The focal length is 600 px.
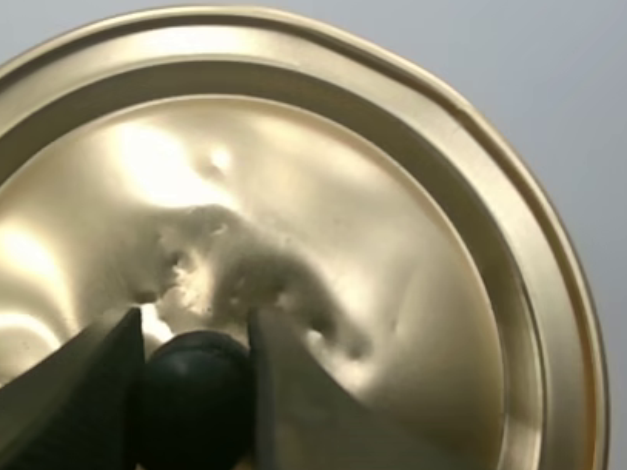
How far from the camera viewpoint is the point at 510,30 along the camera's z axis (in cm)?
29.6

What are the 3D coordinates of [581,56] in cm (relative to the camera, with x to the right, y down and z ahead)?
(12.9, -8.7, 29.5)

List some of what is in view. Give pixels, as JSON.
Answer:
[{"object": "lid", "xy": [375, 208]}]

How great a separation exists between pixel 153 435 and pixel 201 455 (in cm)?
1.0

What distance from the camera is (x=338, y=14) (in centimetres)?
29.6

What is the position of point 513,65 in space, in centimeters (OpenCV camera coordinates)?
(9.7, -8.3, 29.3)

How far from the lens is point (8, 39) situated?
290 mm

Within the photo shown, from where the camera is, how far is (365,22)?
296 mm

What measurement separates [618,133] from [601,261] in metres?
0.062

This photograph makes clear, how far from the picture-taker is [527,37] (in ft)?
0.969

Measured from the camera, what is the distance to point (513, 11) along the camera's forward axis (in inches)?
11.71

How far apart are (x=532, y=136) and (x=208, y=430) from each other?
22.7 cm

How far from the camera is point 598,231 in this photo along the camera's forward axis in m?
0.282

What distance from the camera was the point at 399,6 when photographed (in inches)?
11.70

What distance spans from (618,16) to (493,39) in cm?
6.2
